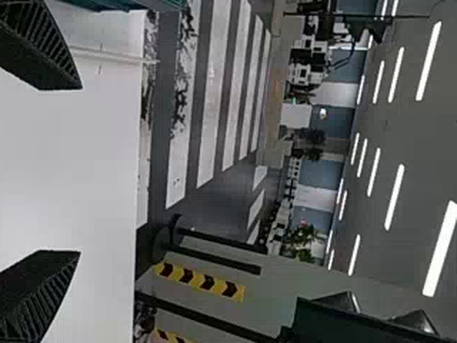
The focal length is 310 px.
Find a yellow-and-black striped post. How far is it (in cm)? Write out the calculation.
Location: (204, 282)
Endpoints: (155, 267), (243, 294)
Size in the image = sqrt((243 - 155)^2 + (294 - 267)^2) = 92 px
True size ≈ 78.5 cm
Depth = focal length * true size / size in the image = 310 * 78.5 / 92 = 264.5 cm
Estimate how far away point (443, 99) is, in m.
4.322
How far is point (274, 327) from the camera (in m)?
2.203
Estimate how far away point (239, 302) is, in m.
2.420
